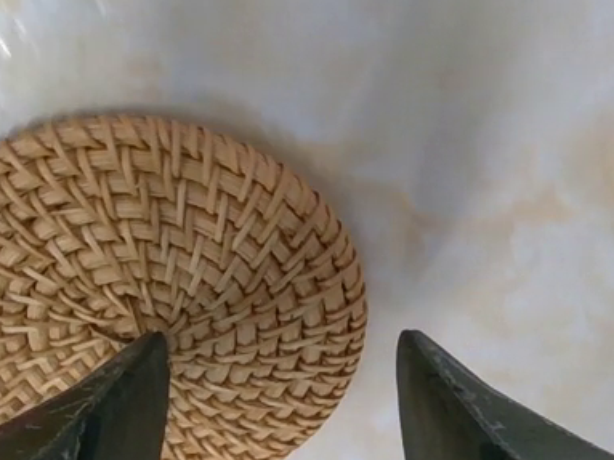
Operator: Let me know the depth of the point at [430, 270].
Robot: 15.6cm
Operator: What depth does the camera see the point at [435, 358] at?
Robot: 12.0cm
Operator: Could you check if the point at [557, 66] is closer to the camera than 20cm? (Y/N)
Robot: Y
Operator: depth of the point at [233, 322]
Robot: 14.9cm
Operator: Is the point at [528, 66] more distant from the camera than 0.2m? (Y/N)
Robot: N
